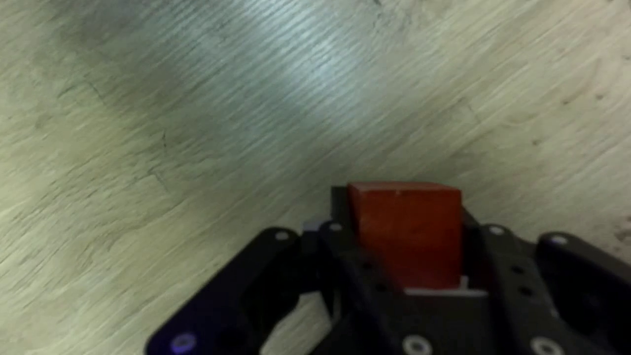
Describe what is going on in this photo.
A black gripper with visible screws is holding a red block between its fingers. Below it is a pale, wood-grained surface with a few dark marks and a patch of reflected light.
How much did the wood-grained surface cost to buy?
Can't tell from the photo.
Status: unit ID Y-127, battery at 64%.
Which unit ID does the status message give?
Y-127
Depth check: which is nearer the camera, the surface at (393, 220) or the surface at (546, 58)?
The nearer one is the surface at (393, 220).
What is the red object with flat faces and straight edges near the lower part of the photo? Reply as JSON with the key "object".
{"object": "block"}
Estimate the camera's range to the orange block at pixel (408, 236).
The depth is 13.3 cm.
Give the 3D distance separating the surface at (505, 259) and the orange block at pixel (408, 236).
They're about 3.7 cm apart.
